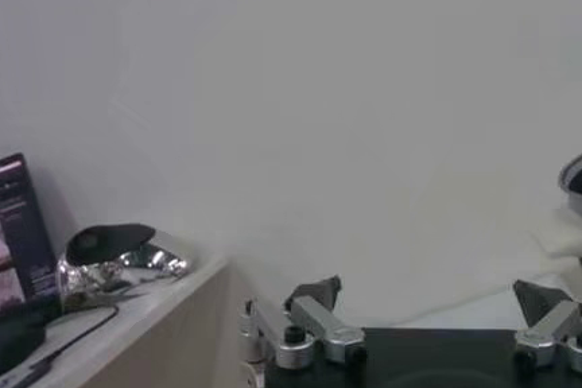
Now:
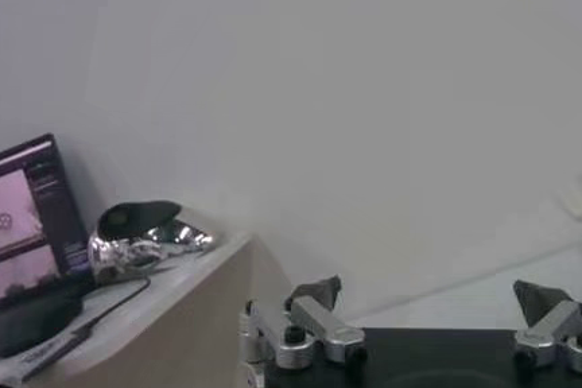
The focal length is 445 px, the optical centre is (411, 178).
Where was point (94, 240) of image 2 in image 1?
[63, 264]
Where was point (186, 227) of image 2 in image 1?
[160, 251]
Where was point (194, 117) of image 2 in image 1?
[171, 139]
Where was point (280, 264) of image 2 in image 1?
[257, 289]
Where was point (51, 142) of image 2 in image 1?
[21, 161]
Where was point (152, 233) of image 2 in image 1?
[124, 258]
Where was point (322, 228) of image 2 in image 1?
[300, 253]
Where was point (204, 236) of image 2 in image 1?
[178, 261]
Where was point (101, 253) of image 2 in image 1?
[69, 278]
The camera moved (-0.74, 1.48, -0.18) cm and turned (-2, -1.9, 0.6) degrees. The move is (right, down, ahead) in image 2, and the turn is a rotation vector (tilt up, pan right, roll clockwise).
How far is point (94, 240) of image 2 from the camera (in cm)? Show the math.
Same point in image 1: (63, 264)
Lens distortion: small
Corrected for the turn = (63, 264) rotated by (2, 1.9, -0.6) degrees = (89, 250)
Parallax in y = 250 - 240 = 10 px
Pixels from centre = 250 - 178 = 72 px
Depth = (focal length * move down - pixels from centre * move ahead) / parallax = (445 * 1.48 - 72 * (-0.18)) / 10 = (658.6 - (-12.96)) / 10 = 671.56 / 10 = 67.2 cm
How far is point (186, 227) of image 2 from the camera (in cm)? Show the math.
Same point in image 1: (160, 251)
Lens distortion: small
Corrected for the turn = (160, 251) rotated by (2, 1.9, -0.6) degrees = (181, 236)
Parallax in y = 236 - 227 = 9 px, too small to triangulate
Estimated depth: about 66.5 cm
